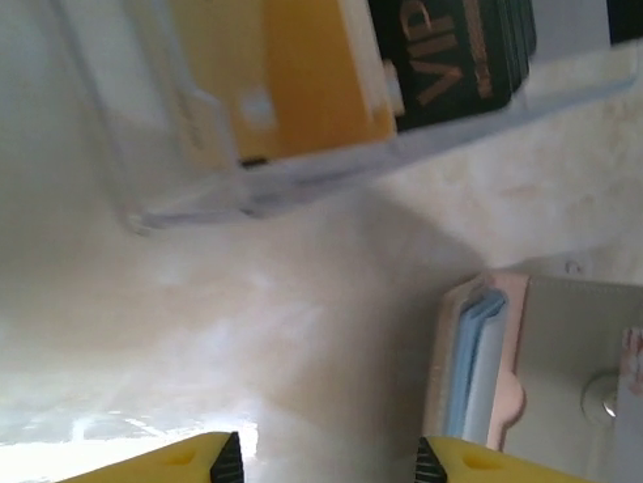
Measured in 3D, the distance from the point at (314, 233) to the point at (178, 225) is 4.2 centimetres.
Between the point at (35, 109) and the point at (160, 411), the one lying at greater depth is the point at (160, 411).
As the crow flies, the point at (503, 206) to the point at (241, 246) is 10.7 centimetres.
